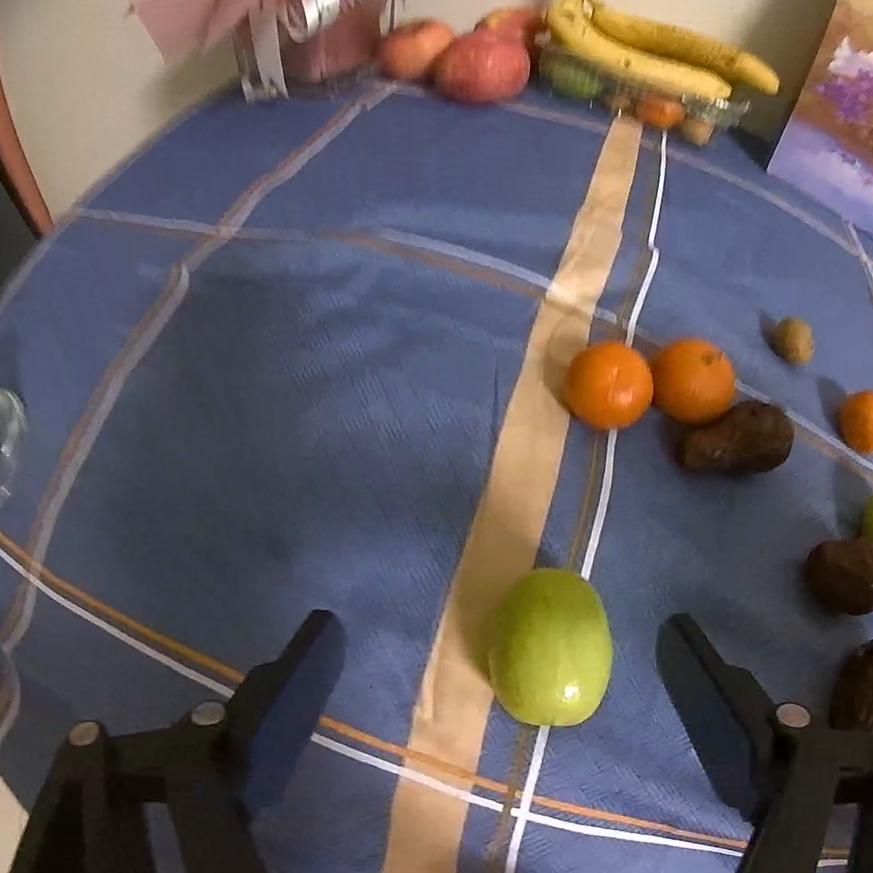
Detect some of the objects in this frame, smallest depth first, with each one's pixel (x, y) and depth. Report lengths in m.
green apple: [550, 648], 0.130 m
clear fruit bowl: [697, 119], 0.297 m

